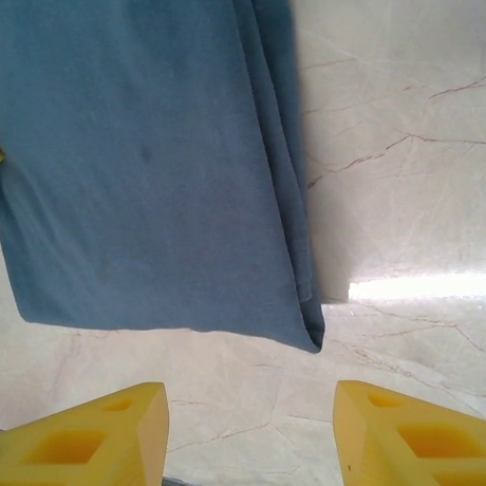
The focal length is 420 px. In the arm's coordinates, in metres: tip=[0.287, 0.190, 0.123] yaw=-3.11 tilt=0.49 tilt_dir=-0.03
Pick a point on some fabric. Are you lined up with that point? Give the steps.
Fabric: pixel (139, 110)
Going straight down, the gripper lands at: (366, 230)
Offset right in the image ≈ -0.117 m
Offset up in the image ≈ 0.047 m
Image right, in the arm's axes = (cos(yaw), sin(yaw)) = (cos(-3.11), sin(-3.11)) = (-1.000, -0.032)
Image up, in the arm's axes = (-sin(yaw), cos(yaw)) = (0.032, -1.000)
Move = offset right · image right + offset up · image up = -0.117 · (-1.000, -0.032) + 0.047 · (0.032, -1.000) = (0.119, -0.043) m
Goal = tip + move = (0.287, 0.190) + (0.119, -0.043) = (0.406, 0.147) m
Length of the move = √(0.119² + (-0.043)²) = 0.127 m
Lined up (within 0.02 m)? 0.127 ≥ 0.02, so no
